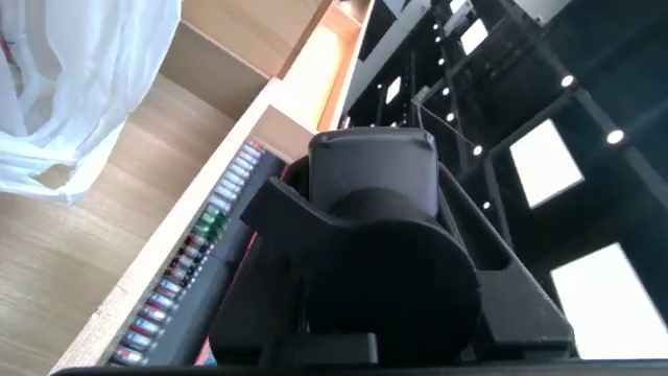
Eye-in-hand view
estimated 3D distance, point (208, 143) to point (97, 72) (cm): 33.4
measured depth of point (265, 106) (cm): 66.9
range to point (208, 143) (cm): 74.2
point (97, 72) range from camera (cm): 41.2
point (24, 224) distance to camera (cm): 46.1
